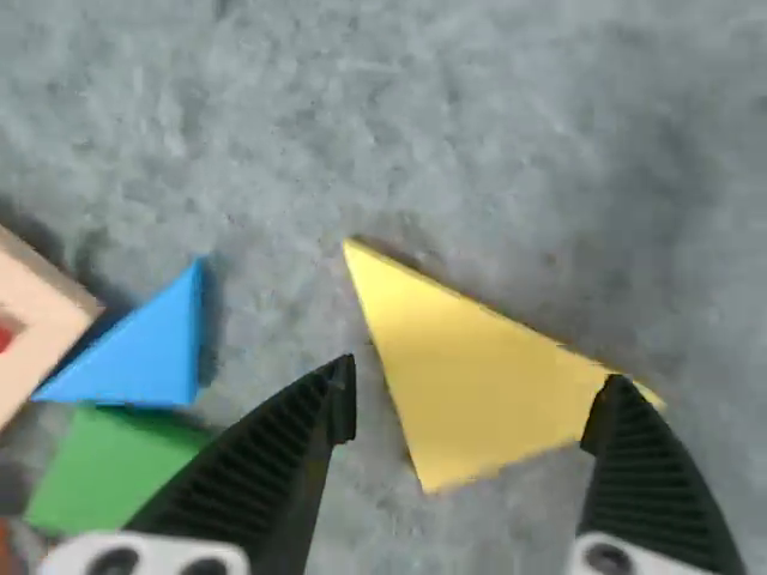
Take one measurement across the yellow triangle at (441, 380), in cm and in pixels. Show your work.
Real span ≈ 4.0 cm
Edges: (409, 446), (479, 305)
Span in pixels = √((479 - 409)² + (446 - 305)²) = 157 px
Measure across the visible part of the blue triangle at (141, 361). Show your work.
Real span ≈ 2.2 cm
Edges: (114, 327), (176, 405)
Span in pixels = √((176 - 114)² + (405 - 327)²) = 100 px
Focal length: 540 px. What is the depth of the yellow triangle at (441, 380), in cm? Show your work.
Distance = focal length · real span / span in pixels = 540 · 4.0 / 157 = 13.8 cm
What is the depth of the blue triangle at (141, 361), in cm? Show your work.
Distance = focal length · real span / span in pixels = 540 · 2.2 / 100 = 11.9 cm
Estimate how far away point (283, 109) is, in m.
0.121
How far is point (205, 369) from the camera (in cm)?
13.4
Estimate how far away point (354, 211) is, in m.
0.129
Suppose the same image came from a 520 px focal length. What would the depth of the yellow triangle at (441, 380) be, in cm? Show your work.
Distance = focal length · real span / span in pixels = 520 · 4.0 / 157 = 13.2 cm
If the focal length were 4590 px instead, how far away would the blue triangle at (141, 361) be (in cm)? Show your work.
Distance = focal length · real span / span in pixels = 4590 · 2.2 / 100 = 101.0 cm
